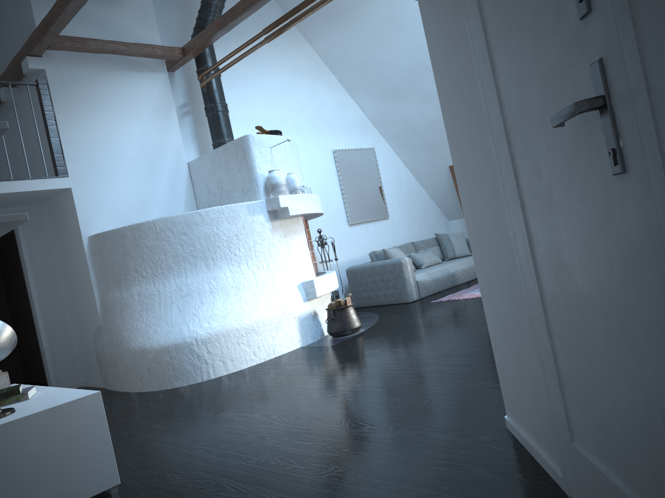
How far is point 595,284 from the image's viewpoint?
1322 millimetres

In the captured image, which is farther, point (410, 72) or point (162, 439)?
point (410, 72)

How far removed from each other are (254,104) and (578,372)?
23.1ft

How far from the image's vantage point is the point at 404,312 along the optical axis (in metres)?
6.87

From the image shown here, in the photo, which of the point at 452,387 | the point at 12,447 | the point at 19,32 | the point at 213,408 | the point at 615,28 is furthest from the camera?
the point at 19,32

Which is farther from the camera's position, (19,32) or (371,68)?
(371,68)

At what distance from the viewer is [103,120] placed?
6.25 meters

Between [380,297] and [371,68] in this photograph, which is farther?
[371,68]

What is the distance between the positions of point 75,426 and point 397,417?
160cm

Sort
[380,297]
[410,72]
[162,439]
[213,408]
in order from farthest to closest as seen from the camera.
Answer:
1. [410,72]
2. [380,297]
3. [213,408]
4. [162,439]

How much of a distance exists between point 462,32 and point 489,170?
48 centimetres

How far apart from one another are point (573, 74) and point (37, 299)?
21.2 feet

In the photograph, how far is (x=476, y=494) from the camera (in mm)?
2031

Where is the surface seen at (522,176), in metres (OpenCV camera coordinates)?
(0.55, -0.21, 1.67)

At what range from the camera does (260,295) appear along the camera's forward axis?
19.0 feet

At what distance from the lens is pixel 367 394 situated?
363 centimetres

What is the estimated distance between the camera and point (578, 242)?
1362 mm

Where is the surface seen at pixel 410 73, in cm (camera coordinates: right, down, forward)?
(115, -261, 857)

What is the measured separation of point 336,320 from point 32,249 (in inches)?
137

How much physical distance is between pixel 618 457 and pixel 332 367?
334 centimetres

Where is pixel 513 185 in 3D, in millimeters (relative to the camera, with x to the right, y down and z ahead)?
(551, -193, 1753)

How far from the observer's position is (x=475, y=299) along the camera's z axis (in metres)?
6.69

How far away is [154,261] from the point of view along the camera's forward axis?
5674mm
